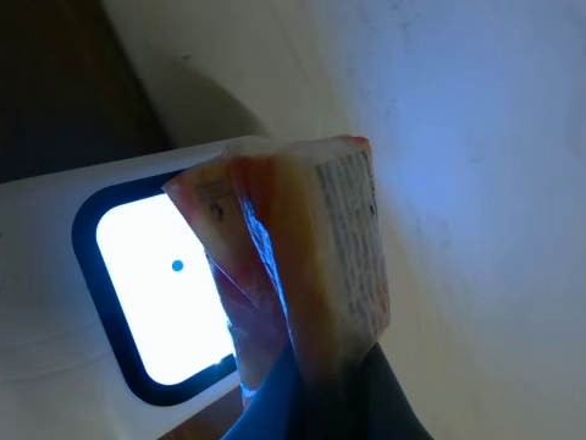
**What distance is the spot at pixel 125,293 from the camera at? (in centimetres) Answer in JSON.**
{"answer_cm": 12.7}

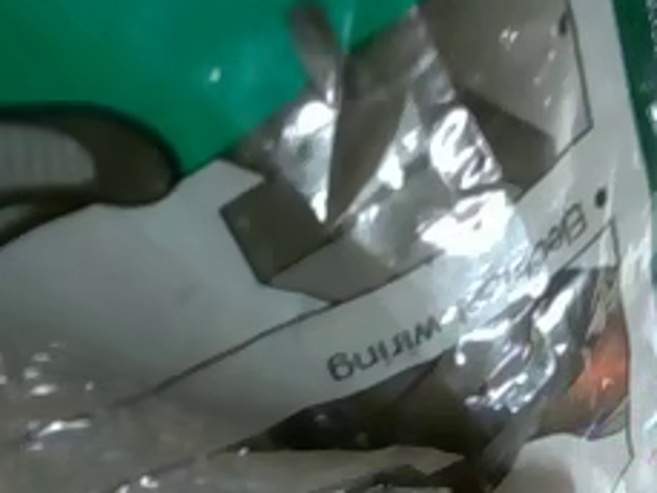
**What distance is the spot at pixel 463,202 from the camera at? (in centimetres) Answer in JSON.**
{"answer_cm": 8.3}

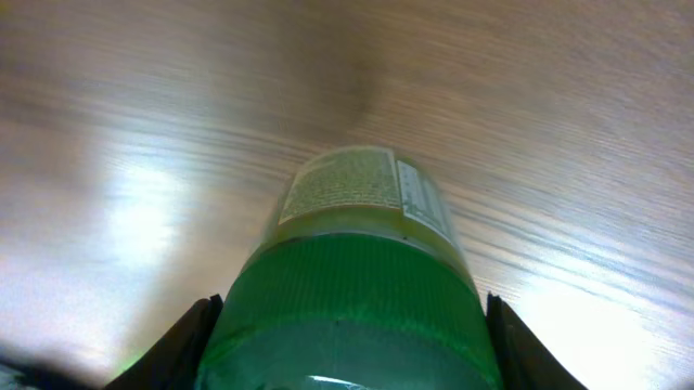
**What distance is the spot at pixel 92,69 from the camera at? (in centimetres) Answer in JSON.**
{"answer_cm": 21.2}

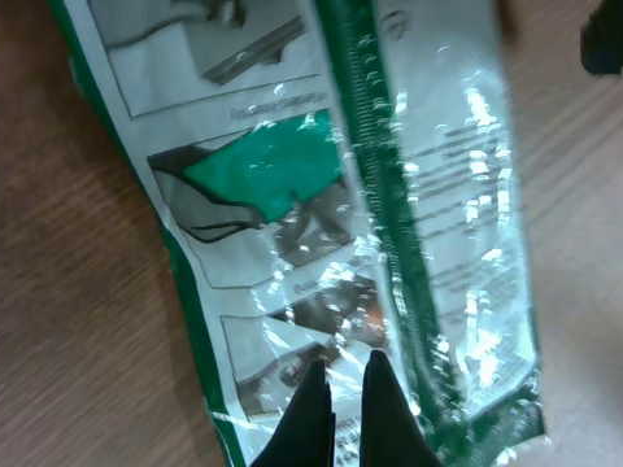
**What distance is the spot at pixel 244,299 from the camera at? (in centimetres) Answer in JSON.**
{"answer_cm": 12.0}

